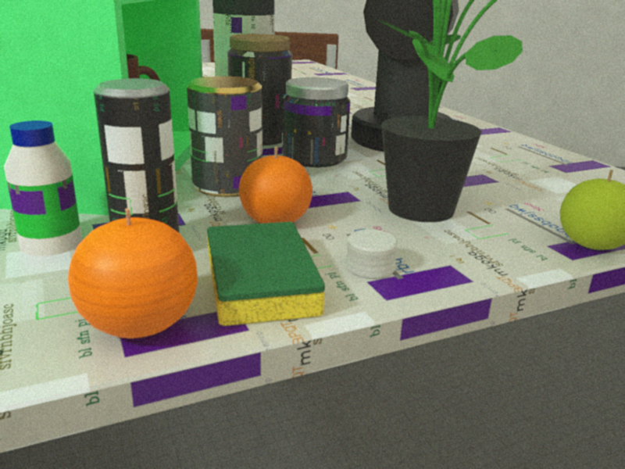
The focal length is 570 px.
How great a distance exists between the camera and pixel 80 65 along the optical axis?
0.479 metres

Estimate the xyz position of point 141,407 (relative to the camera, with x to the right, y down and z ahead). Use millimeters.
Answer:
(-100, 101, 335)

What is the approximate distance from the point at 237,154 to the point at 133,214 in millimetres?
162

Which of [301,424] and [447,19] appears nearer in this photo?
[447,19]

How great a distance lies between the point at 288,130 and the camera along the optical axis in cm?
67.8

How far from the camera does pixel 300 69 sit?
137.3 cm

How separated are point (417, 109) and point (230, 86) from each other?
0.296 meters

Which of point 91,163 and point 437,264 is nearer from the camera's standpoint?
point 437,264

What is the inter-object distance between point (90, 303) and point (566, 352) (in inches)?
66.47

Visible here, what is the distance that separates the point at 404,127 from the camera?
1.762 ft

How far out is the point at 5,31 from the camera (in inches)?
18.60

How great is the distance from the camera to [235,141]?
0.562 m

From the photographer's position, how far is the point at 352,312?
1.299 ft

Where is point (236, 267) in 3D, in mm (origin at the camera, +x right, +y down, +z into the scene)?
(-53, 23, 396)

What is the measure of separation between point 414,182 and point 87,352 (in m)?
0.314

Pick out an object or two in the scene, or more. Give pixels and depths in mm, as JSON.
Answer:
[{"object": "bottle", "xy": [41, 191], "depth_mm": 436}, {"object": "can", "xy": [223, 131], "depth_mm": 555}, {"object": "sponge", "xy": [262, 273], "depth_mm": 390}]

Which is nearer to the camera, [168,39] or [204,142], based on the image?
[204,142]

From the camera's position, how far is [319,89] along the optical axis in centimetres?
64.6
